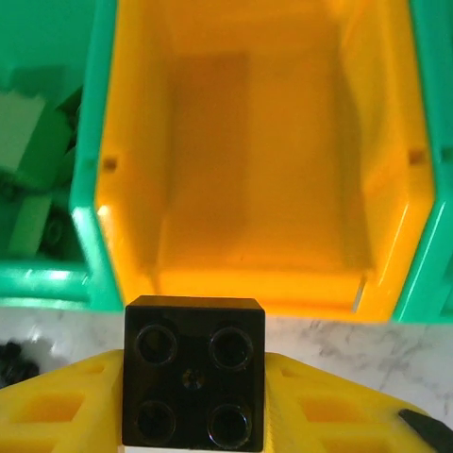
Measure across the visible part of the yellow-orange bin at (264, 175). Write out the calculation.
Physical span ≈ 12.0 cm
Opposite edges: (101, 160), (429, 160)
Apparent span = 429 - 101 = 328 px
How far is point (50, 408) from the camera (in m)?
0.072
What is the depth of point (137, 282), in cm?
16.6
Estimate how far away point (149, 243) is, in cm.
18.3
